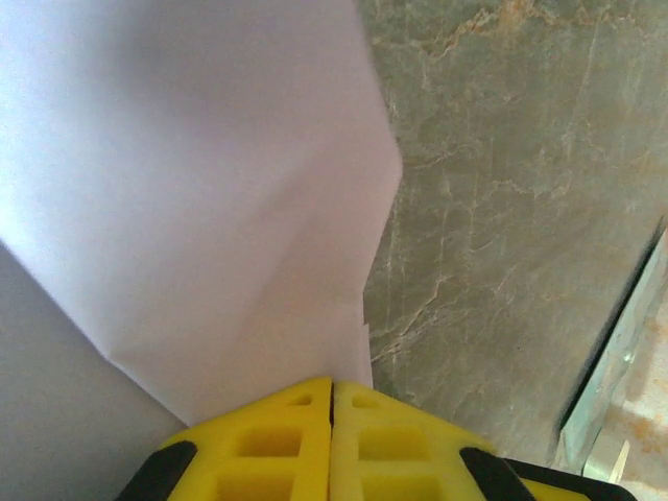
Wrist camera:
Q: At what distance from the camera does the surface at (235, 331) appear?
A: about 0.072 m
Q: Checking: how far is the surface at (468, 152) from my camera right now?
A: about 0.107 m
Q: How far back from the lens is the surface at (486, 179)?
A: about 0.117 m
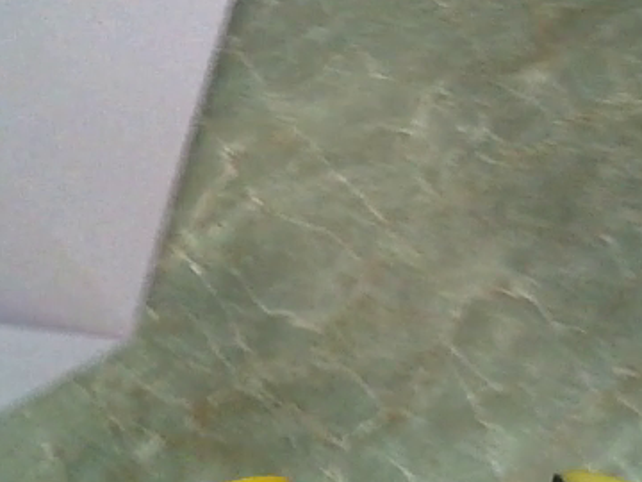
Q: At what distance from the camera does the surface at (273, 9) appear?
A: about 0.154 m
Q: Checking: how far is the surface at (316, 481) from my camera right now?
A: about 0.147 m
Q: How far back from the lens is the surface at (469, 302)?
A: about 0.155 m
